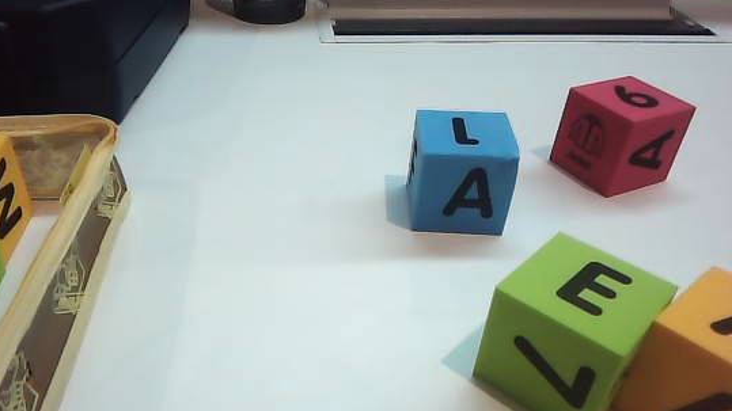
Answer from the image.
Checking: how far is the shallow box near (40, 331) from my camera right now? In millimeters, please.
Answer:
243 mm, roughly.
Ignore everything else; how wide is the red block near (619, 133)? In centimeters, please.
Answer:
I'd say 7.2 cm.
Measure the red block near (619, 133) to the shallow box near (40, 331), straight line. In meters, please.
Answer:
Roughly 0.320 m.
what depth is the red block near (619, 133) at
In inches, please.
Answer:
13.9 in from the camera.
